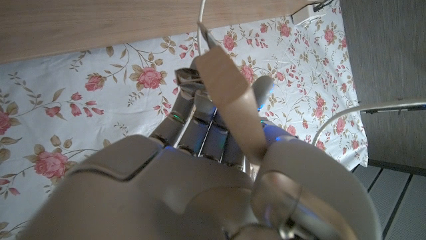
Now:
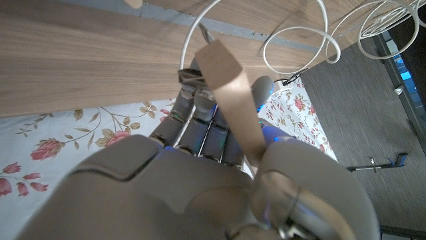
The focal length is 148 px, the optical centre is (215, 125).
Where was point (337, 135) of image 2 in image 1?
[368, 73]
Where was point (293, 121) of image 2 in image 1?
[317, 57]
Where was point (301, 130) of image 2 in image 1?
[324, 67]
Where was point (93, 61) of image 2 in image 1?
out of view
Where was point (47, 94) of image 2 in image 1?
[85, 31]
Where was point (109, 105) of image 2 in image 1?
[133, 41]
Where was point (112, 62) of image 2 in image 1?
out of view
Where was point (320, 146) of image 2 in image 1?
[342, 85]
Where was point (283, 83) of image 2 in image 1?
[315, 9]
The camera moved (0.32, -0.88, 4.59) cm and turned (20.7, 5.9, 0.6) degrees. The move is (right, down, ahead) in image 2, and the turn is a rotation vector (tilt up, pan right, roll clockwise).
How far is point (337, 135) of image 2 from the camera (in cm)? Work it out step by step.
Match in image 1: (368, 73)
Lens distortion: small, but non-square pixels can throw off triangulation
Estimated depth ≈ 169.3 cm
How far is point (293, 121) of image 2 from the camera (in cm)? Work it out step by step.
Match in image 1: (317, 57)
Lens distortion: small, but non-square pixels can throw off triangulation
Estimated depth ≈ 81.9 cm
